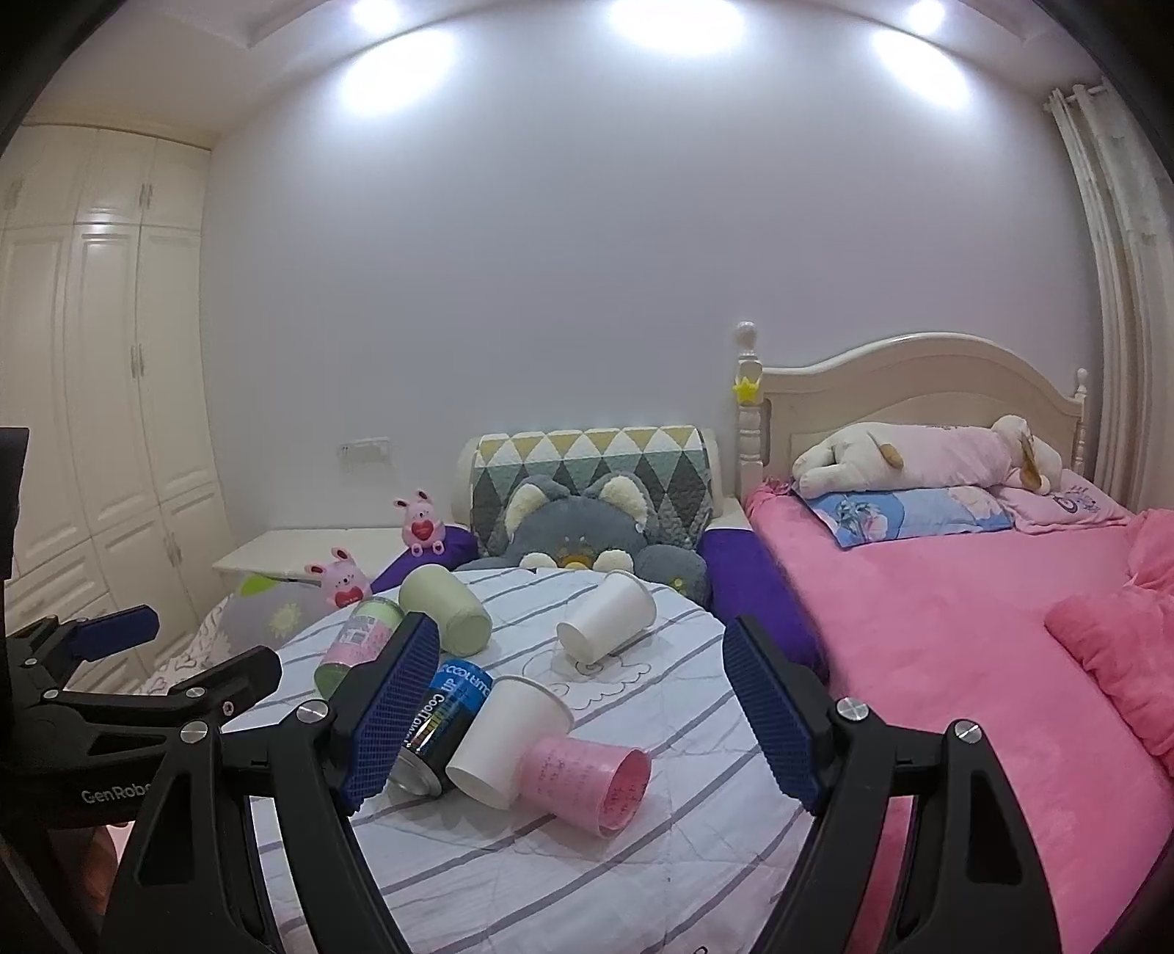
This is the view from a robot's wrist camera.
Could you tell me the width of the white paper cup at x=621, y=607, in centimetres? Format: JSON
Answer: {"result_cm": 6.0}
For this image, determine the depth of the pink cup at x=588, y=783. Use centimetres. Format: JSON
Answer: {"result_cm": 23.6}
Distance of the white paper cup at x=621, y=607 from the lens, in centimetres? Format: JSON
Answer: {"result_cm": 44.1}
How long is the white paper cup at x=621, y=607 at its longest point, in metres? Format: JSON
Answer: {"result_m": 0.104}
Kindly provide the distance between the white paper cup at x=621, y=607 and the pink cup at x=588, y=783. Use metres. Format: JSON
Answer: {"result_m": 0.218}
